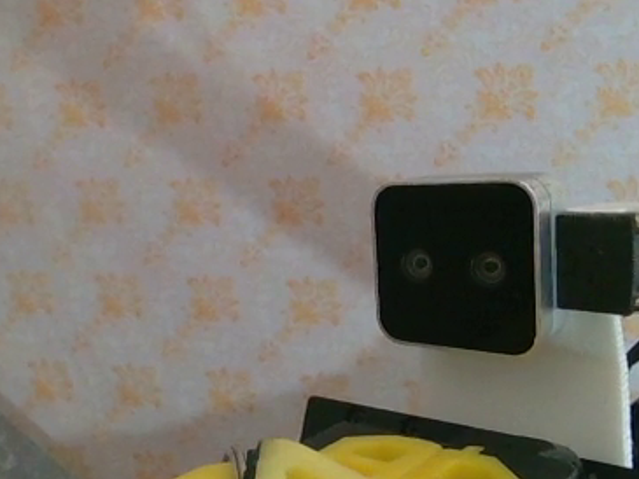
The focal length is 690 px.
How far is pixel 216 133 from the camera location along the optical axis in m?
0.618

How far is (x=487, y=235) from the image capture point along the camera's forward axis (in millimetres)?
167

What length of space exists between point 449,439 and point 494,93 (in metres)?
0.476

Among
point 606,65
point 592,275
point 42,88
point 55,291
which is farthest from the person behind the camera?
point 55,291

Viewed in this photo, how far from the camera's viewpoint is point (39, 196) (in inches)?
25.42

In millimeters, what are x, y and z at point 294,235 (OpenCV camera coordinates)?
(-23, -4, 632)

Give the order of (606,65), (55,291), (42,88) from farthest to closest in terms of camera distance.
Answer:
(55,291)
(42,88)
(606,65)

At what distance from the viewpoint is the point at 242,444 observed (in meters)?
0.679

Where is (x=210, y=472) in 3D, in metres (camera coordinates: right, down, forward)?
(-0.014, 0.029, 0.085)

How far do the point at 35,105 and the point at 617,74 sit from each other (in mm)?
508

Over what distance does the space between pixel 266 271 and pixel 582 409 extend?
1.600 feet

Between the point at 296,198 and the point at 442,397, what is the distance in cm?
44.7

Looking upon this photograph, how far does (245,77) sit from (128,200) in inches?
6.31

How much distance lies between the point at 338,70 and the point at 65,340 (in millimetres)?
376

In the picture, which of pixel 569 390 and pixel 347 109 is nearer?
pixel 569 390

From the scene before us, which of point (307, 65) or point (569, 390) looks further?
point (307, 65)

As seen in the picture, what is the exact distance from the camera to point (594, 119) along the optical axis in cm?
58.7

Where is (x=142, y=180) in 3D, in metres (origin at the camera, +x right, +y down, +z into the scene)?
(-0.166, -0.055, 0.633)

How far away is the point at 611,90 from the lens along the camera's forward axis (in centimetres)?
58.1

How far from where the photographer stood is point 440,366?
18.9 centimetres

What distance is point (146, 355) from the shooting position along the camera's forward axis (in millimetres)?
669

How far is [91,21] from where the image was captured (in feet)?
1.988

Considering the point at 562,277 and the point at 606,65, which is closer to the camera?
the point at 562,277
